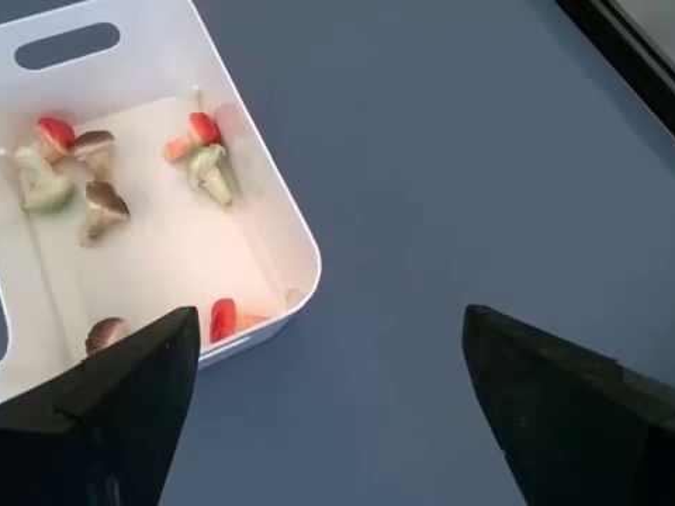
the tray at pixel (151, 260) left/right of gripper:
left
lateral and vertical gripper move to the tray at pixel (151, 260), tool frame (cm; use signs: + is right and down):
[-9.2, 4.4]
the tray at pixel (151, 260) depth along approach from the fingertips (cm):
15.5
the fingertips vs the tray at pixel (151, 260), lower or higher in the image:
lower
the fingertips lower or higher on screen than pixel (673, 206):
lower
